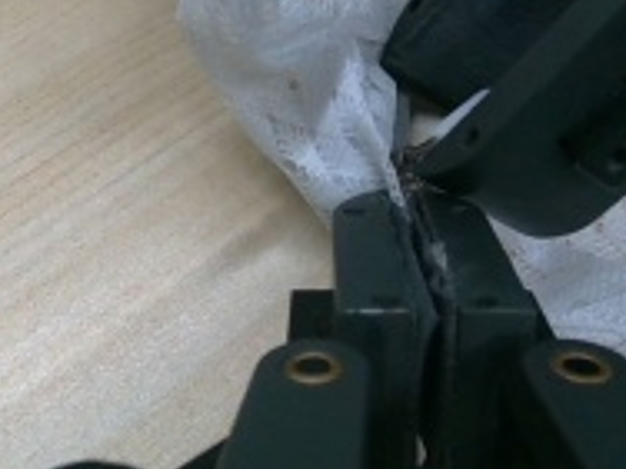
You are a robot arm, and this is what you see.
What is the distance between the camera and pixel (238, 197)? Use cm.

11.7

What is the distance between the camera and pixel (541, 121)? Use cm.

8.1

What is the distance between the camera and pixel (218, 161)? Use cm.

12.0

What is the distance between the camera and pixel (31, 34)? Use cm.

12.6

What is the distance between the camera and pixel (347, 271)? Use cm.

8.0

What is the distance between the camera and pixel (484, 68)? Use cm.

10.6

